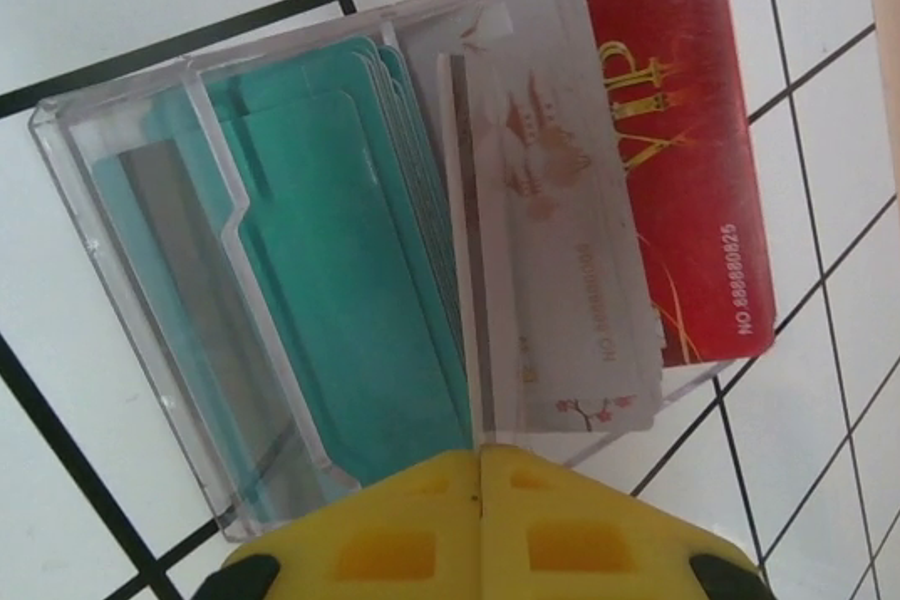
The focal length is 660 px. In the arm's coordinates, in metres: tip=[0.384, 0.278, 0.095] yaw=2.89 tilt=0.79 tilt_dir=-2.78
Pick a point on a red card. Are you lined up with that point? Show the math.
Red card: pixel (682, 151)
Going straight down, the gripper lands at: (342, 419)
Gap right in the image ≈ 0.066 m
Gap up in the image ≈ 0.051 m
Image right, in the arm's axes = (cos(yaw), sin(yaw)) = (cos(2.89), sin(2.89)) = (-0.969, 0.249)
Image up, in the arm's axes = (-sin(yaw), cos(yaw)) = (-0.249, -0.969)
Move = gap right × image right + gap up × image up = 0.066 × (-0.969, 0.249) + 0.051 × (-0.249, -0.969) = (-0.077, -0.033) m
New position = tip + move = (0.384, 0.278) + (-0.077, -0.033) = (0.307, 0.245) m
Distance to move = √((-0.077)² + (-0.033)²) = 0.084 m
Lined up (within 0.02 m)? 0.084 ≥ 0.02, so no
